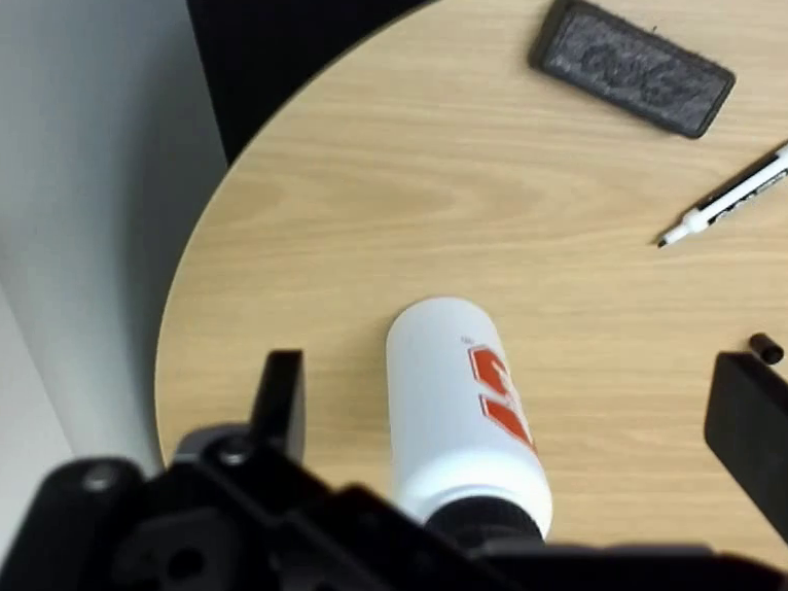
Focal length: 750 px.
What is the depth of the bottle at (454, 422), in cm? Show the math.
True size: about 8.6 cm
Endpoints: (389, 426), (526, 418)
Size in the image = sqrt((526 - 389)^2 + (426 - 418)^2) = 137 px
Distance from the camera = focal length * true size / size in the image = 750 * 8.6 / 137 = 47.1 cm
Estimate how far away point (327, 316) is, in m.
0.591
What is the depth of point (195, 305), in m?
0.585
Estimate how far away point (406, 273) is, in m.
0.576
